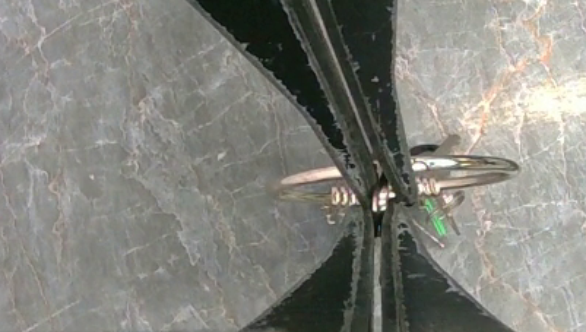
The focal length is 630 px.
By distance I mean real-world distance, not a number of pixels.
How much is the distance from the spot at column 582, row 47 to the spot at column 180, row 271? Reply in plain English.
I'd say 25 cm.
How much is the distance from the spot at column 13, row 208 to the spot at column 5, row 53? Reply in plain English.
I'd say 9 cm.
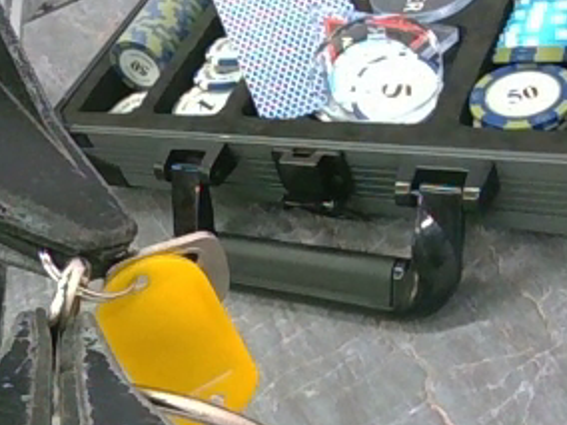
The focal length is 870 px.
How much is the distance from the spot at column 96, row 72 to the spot at column 248, row 300? Reply in plain English.
I'd say 17 cm.
How much is the distance from the spot at column 80, row 274 to the spot at column 432, row 258? Reply in plain English.
I'd say 25 cm.
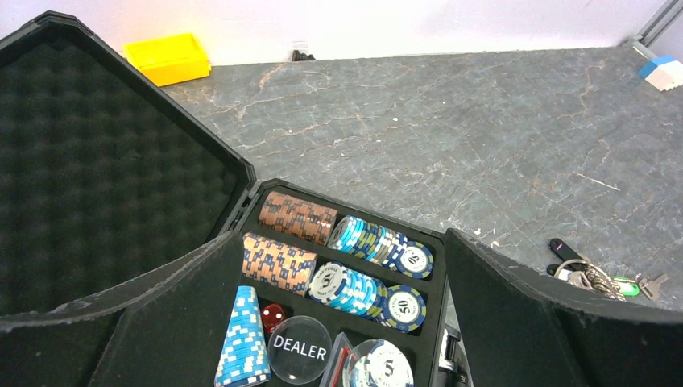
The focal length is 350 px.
How much is the distance from the spot at column 548, row 353 to the spot at column 246, row 350? Reply in plain English.
I'd say 23 cm.
How much is the distance from the spot at column 250, row 243 to the spot at column 235, row 121? Reply in plain English.
I'd say 23 cm.
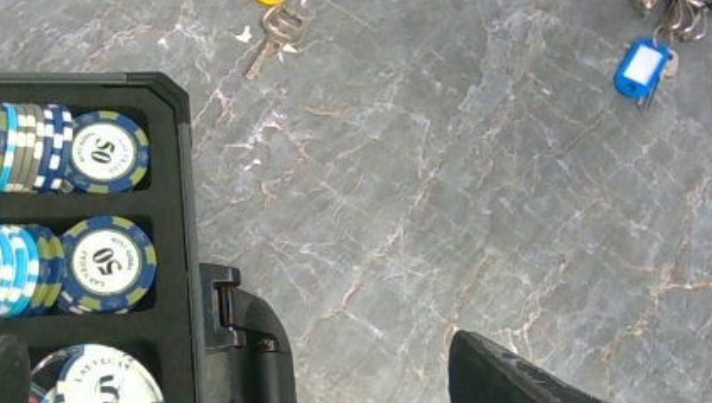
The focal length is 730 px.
How much is the distance from the spot at column 279, row 304 to the spot at column 149, row 0? Reply in plain English.
I'd say 18 cm.
How much is the distance from the spot at column 115, row 49 to the spot at column 24, row 100? Reply in plain English.
I'd say 9 cm.
